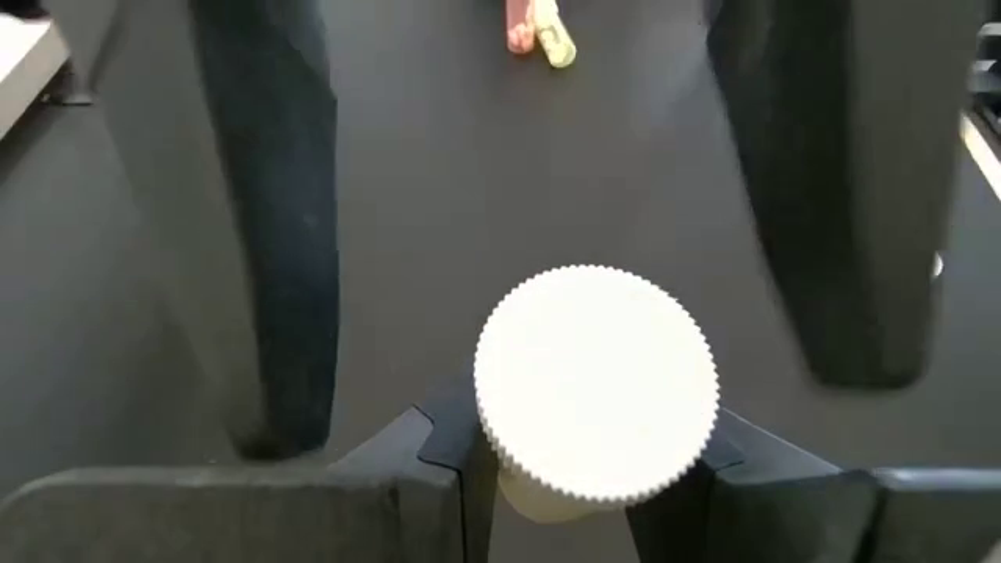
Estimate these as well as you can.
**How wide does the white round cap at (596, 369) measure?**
Looks like 27 millimeters.

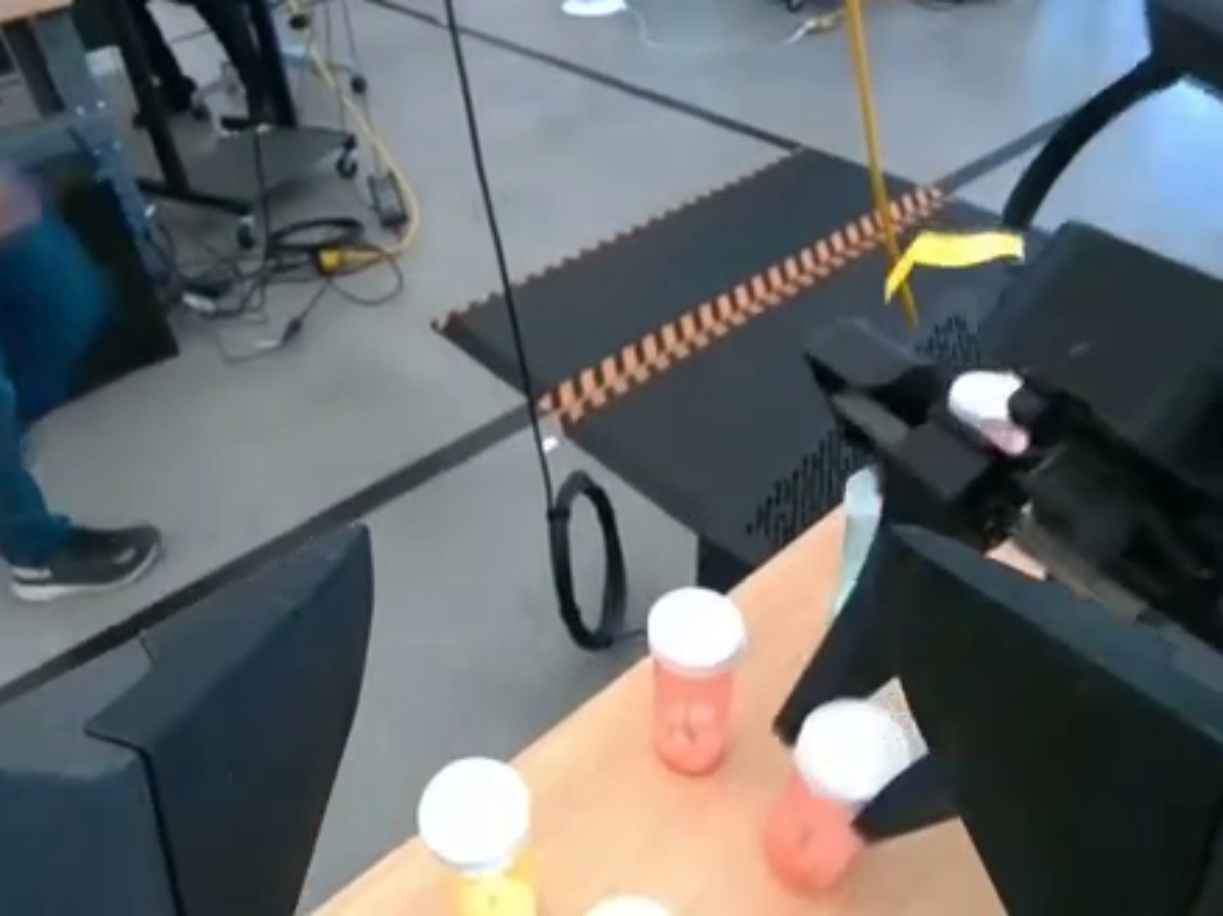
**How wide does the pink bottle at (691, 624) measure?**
Looks like 22 millimeters.

